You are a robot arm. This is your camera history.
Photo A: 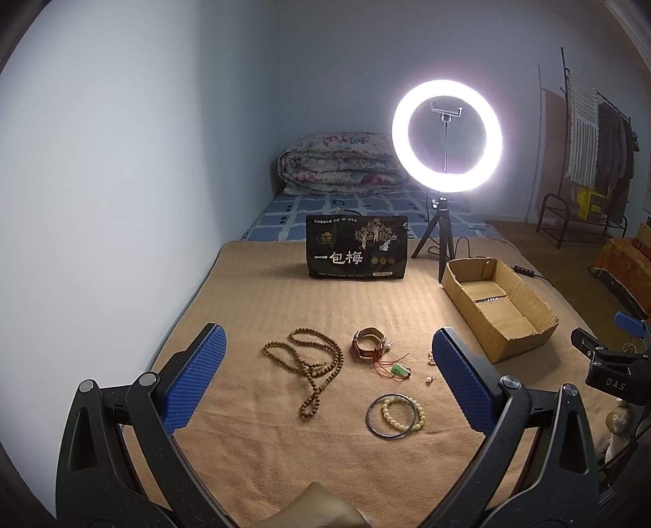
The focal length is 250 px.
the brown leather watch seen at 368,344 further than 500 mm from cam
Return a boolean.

false

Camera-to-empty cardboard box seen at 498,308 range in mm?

453 mm

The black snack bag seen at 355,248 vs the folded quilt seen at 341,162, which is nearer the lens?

the black snack bag

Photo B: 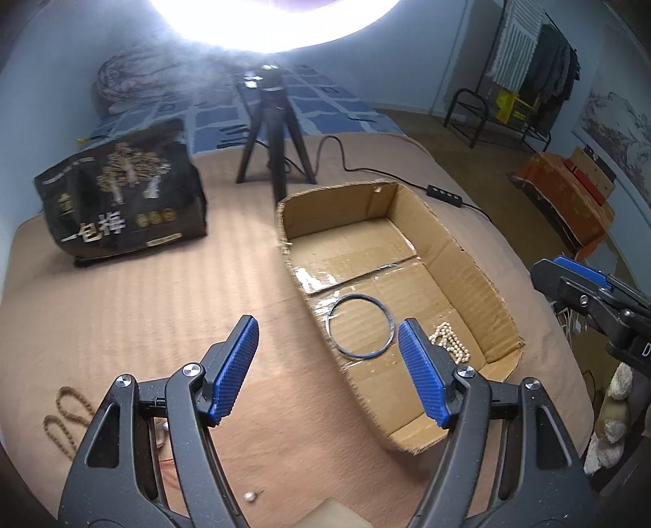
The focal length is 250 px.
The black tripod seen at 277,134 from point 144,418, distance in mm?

277 mm

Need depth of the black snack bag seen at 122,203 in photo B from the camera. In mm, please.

216 mm

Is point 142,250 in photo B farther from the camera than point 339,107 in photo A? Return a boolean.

false

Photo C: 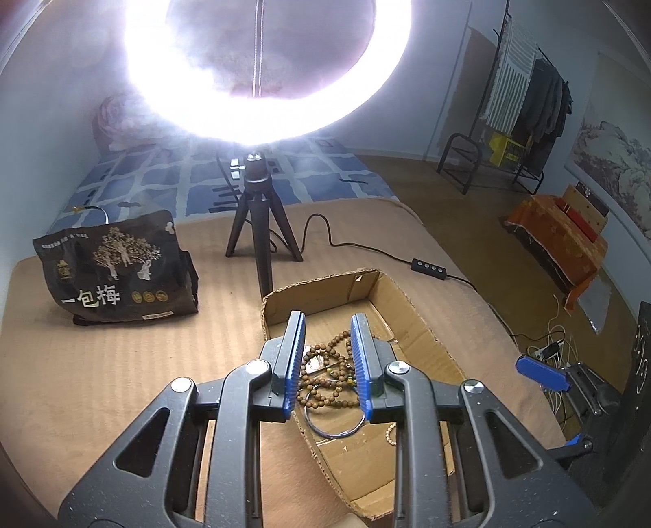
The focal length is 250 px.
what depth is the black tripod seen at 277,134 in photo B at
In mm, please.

254 mm

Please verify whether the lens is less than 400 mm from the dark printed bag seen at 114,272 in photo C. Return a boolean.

true

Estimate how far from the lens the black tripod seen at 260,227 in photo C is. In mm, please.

283 mm

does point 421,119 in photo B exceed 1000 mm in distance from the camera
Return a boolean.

true

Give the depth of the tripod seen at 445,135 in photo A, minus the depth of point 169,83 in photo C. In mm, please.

313 mm

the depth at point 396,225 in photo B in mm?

334 mm

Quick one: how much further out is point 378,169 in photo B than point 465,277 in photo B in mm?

183 mm

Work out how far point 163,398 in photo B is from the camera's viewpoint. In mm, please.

62 mm

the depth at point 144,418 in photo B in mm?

56 mm

